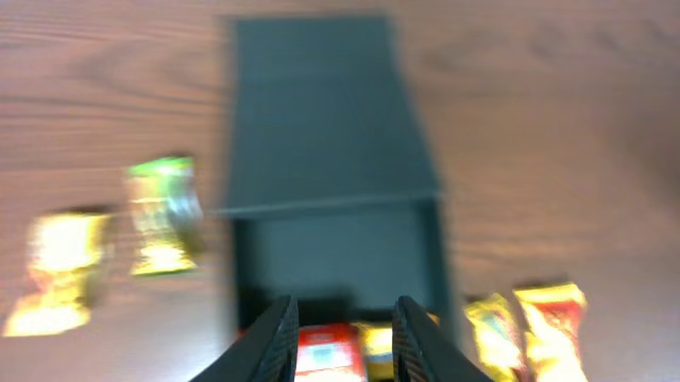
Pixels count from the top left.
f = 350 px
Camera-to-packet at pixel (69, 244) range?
approximately 12.8in

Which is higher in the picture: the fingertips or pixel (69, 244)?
pixel (69, 244)

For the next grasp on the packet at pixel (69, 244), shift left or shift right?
left

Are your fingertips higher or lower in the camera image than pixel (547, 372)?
higher

